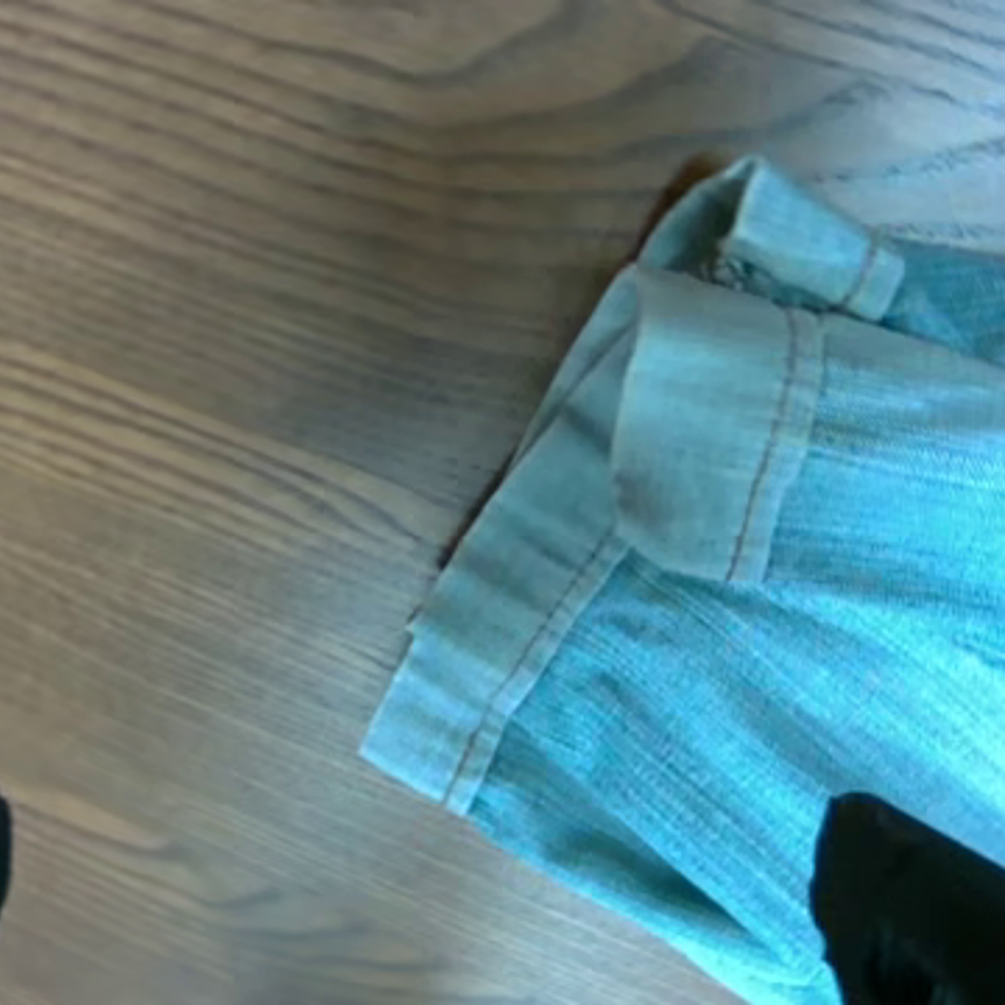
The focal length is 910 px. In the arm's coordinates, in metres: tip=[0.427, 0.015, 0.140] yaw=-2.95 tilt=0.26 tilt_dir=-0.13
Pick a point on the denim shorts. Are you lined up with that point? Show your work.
Denim shorts: at (880, 554)
Spot straight below the gripper: (556, 438)
Offset right in the image ≈ 0.075 m
Offset up in the image ≈ -0.018 m
Image right, in the arm's axes = (cos(yaw), sin(yaw)) = (cos(-2.95), sin(-2.95)) = (-0.982, -0.190)
Image up, in the arm's axes = (-sin(yaw), cos(yaw)) = (0.190, -0.982)
Move = offset right * image right + offset up * image up = 0.075 * (-0.982, -0.190) + (-0.018) * (0.190, -0.982) = (-0.077, 0.003) m
Target = tip + move = (0.427, 0.015) + (-0.077, 0.003) = (0.350, 0.018) m
Length of the move = sqrt((-0.077)^2 + 0.003^2) = 0.077 m
Lined up (within 0.02 m)? 0.077 >= 0.02, so no
